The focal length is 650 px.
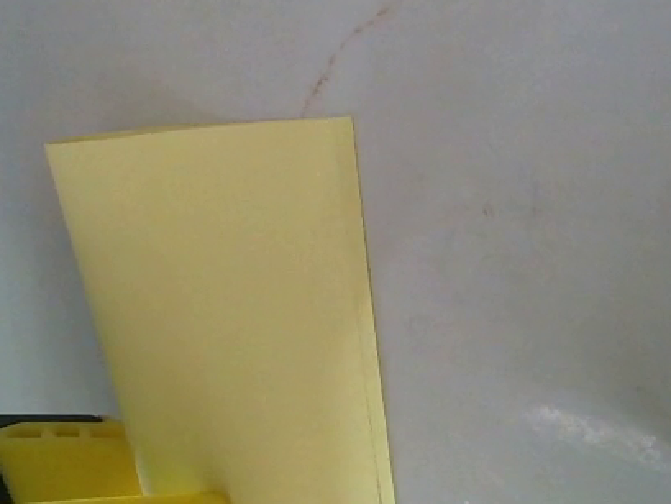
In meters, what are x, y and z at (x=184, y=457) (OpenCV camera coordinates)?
(-0.043, 0.058, 0.182)

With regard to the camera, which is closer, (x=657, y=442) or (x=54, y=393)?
(x=657, y=442)

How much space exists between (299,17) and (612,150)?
2.50 inches

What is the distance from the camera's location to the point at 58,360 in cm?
27.7

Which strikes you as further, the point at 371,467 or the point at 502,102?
the point at 371,467

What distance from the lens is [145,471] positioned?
0.193 meters

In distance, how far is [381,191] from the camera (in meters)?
0.119

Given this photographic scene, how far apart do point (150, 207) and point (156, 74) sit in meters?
0.032

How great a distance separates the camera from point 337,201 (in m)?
0.128

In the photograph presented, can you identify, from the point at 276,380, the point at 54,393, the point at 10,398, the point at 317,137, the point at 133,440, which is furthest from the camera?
the point at 10,398

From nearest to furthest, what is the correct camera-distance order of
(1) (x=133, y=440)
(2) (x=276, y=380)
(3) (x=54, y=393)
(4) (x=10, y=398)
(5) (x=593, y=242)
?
(5) (x=593, y=242), (2) (x=276, y=380), (1) (x=133, y=440), (3) (x=54, y=393), (4) (x=10, y=398)

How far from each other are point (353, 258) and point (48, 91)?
5.11 inches

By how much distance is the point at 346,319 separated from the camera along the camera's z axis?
0.135m

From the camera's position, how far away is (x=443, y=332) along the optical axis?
117 millimetres

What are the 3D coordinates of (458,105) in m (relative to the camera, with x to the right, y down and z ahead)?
(0.019, -0.023, 0.103)

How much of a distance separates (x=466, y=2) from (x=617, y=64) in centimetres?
2.5

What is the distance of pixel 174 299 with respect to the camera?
0.166 metres

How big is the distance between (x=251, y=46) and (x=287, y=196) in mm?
30

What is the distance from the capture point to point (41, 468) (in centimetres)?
19.7

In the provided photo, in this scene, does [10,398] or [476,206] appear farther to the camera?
[10,398]

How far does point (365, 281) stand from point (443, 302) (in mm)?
19

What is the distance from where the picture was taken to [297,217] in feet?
0.448

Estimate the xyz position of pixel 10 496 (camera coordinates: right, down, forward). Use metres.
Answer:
(-0.099, 0.075, 0.195)
